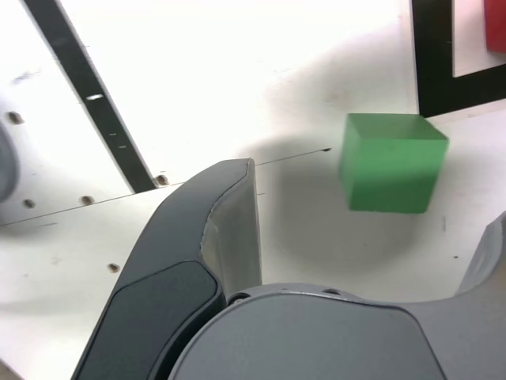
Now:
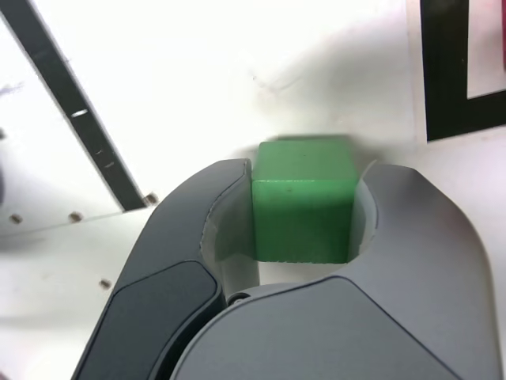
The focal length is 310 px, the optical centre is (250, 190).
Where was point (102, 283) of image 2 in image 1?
[110, 266]
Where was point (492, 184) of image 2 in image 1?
[479, 158]
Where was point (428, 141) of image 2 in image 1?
[421, 116]
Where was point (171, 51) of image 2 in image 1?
[182, 37]
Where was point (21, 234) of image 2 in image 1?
[33, 219]
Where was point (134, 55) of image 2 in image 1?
[148, 41]
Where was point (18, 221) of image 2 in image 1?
[31, 205]
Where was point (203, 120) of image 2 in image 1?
[211, 102]
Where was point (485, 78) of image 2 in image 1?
[469, 57]
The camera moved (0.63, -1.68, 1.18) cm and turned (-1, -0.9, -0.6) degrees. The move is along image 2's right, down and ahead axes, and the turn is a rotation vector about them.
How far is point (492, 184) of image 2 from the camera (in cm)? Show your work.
Match in image 1: (479, 158)
Lens distortion: small
Without the rotation = (479, 158) rotated by (1, 0.9, 0.6) degrees = (487, 155)
Parallax in y = 155 - 184 = -29 px
Pixels from centre = 155 - 190 = -35 px
Depth = (focal length × move down - pixels from centre × move ahead) / parallax = (310 × (-1.68) - (-35) × 1.18) / (-29) = (-520.8 - (-41.3)) / (-29) = -479.5 / (-29) = 16.5 cm
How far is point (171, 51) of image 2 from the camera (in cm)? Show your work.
Match in image 1: (182, 37)
Lens distortion: small
Without the rotation = (182, 37) rotated by (1, 0.9, 0.6) degrees = (188, 30)
Parallax in y = 30 - 51 = -21 px
Pixels from centre = 30 - 190 = -160 px
Depth = (focal length × move down - pixels from centre × move ahead) / parallax = (310 × (-1.68) - (-160) × 1.18) / (-21) = (-520.8 - (-188.8)) / (-21) = -332 / (-21) = 15.8 cm
